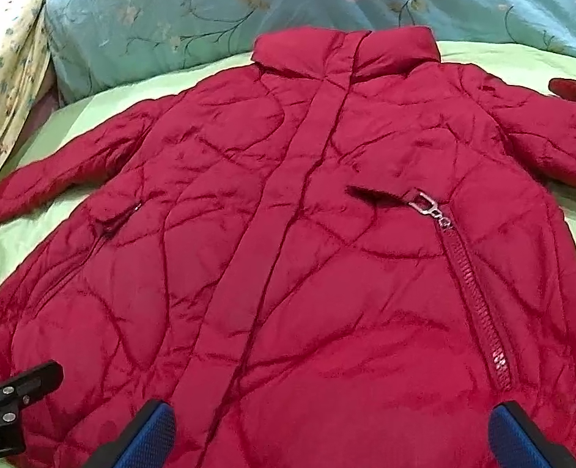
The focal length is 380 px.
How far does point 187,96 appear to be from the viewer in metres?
0.476

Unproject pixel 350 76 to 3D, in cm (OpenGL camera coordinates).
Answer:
(7.6, 21.0, -46.0)

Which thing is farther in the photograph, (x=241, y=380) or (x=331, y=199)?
(x=331, y=199)

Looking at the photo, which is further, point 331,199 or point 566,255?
point 331,199

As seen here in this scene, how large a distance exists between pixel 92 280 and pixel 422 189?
0.296 m

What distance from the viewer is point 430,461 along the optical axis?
0.124 meters

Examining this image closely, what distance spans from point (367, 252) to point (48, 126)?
818 millimetres

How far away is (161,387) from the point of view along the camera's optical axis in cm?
22.1

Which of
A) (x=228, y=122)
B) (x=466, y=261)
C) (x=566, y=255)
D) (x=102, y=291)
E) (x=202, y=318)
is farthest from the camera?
(x=228, y=122)

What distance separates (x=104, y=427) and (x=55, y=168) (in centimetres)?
45.6

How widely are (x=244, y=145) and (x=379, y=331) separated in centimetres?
26.2

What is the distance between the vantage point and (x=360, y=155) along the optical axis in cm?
34.7

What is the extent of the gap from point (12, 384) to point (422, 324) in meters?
0.234

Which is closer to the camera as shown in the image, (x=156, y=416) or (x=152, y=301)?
(x=156, y=416)

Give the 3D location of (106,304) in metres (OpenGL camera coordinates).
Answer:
(-0.152, -0.053, -0.285)

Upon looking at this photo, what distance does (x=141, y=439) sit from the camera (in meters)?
0.085

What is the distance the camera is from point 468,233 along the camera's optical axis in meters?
0.241

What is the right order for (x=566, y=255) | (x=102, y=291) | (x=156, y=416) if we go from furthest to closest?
(x=102, y=291) > (x=566, y=255) > (x=156, y=416)

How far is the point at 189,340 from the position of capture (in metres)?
0.246

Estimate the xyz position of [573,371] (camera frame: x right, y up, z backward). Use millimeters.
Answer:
(136, -61, -132)

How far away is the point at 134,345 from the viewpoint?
25.0 cm

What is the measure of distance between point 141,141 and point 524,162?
43.3 cm

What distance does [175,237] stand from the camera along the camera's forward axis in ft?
1.034
